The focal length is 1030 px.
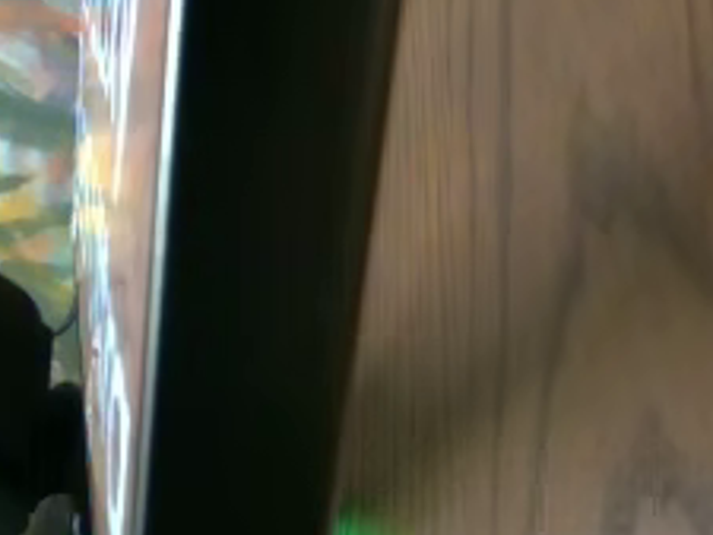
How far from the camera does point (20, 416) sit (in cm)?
35.7

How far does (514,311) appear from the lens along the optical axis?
0.349m

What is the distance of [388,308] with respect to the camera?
0.407 metres

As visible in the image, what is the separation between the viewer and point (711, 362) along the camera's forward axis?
0.934 ft

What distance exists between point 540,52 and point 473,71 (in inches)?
1.36

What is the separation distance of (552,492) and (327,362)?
27.3cm

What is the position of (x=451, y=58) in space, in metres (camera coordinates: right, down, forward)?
(0.037, -0.085, 0.434)

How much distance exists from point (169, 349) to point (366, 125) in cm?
1.3

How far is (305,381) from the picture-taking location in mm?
48

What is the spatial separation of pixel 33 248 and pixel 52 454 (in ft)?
3.275

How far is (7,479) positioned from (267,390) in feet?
1.090

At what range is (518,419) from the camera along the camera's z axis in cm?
33.0

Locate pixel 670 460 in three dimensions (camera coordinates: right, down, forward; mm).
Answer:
(74, 47, 284)

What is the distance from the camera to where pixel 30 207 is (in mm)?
1240

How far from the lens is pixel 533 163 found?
368 millimetres

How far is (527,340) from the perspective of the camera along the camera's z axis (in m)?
0.339

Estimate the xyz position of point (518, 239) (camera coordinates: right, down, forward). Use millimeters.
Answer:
(50, -10, 360)

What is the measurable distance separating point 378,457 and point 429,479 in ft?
0.098
